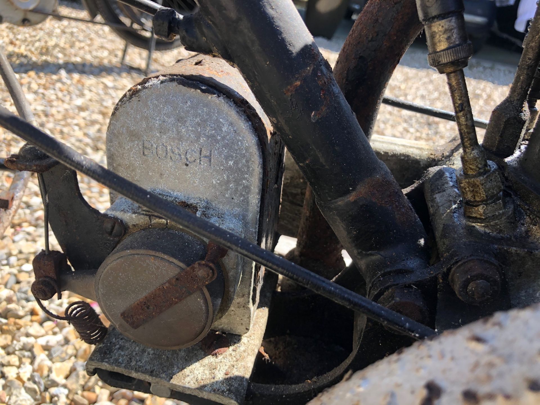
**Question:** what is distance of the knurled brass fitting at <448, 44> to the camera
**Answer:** The knurled brass fitting at <448, 44> sits about 247 mm away.

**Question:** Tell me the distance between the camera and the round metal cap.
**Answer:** I'd say 275 mm.

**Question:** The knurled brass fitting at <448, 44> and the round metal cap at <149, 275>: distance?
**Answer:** My estimate is 159 mm.

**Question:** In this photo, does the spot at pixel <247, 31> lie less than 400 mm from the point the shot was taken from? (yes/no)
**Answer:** Yes

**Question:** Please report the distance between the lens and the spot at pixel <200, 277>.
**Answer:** Approximately 267 mm.

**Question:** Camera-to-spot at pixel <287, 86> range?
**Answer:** 255 mm or so.

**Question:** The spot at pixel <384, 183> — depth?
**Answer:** Maybe 281 mm.

